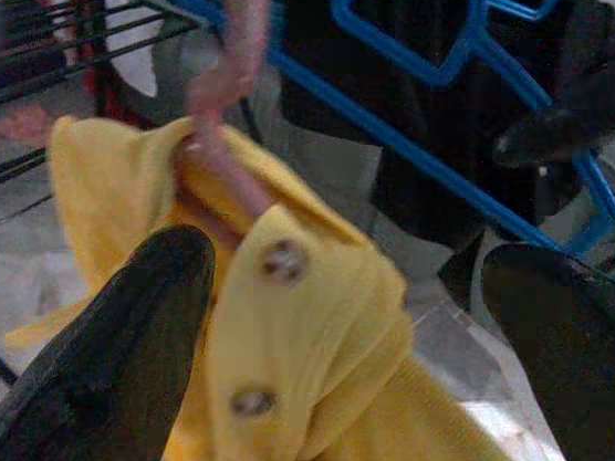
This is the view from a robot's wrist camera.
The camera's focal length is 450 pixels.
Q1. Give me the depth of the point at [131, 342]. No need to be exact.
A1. Roughly 6 cm from the viewpoint.

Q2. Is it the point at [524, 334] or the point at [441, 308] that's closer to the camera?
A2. Should be the point at [524, 334].

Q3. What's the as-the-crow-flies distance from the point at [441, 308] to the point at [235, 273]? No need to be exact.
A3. About 92 cm, straight-line.

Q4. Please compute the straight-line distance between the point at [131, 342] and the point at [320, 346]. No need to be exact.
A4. Looks like 5 cm.

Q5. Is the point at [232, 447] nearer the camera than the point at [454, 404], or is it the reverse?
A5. The point at [232, 447] is nearer.

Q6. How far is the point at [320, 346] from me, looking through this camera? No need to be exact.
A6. Roughly 11 cm from the viewpoint.

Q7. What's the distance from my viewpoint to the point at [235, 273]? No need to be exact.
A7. 10 cm.

